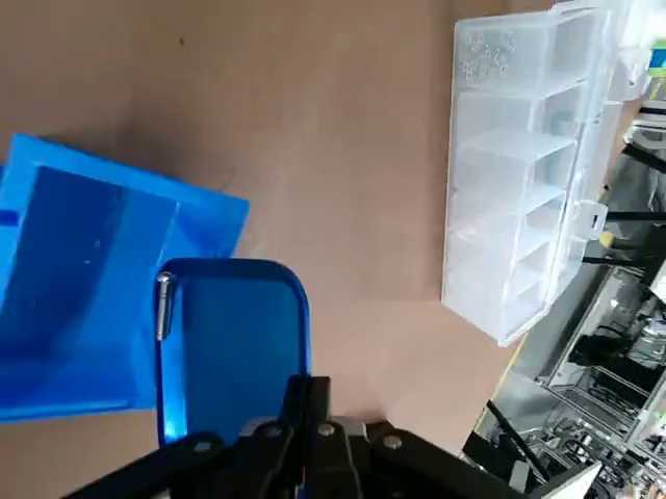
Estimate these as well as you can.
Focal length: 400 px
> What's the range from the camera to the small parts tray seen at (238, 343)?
16.5 centimetres
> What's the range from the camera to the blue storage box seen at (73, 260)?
25.9 centimetres
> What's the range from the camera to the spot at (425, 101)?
39.3 centimetres
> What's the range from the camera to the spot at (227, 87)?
27.9 centimetres
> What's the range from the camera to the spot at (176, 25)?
24.7 centimetres
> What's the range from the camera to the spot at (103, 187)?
25.4 centimetres
